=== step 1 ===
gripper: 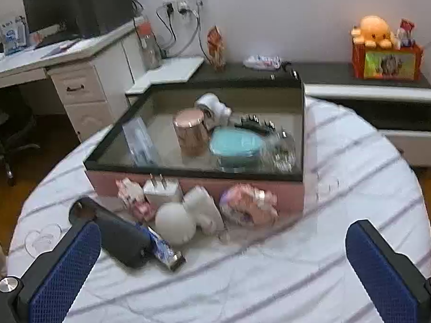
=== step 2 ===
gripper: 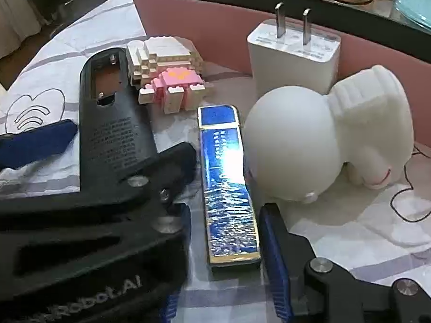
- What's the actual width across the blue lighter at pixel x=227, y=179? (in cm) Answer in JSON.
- {"value_cm": 1.8}
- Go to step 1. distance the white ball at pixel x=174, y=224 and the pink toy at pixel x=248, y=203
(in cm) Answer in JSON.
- {"value_cm": 7.7}
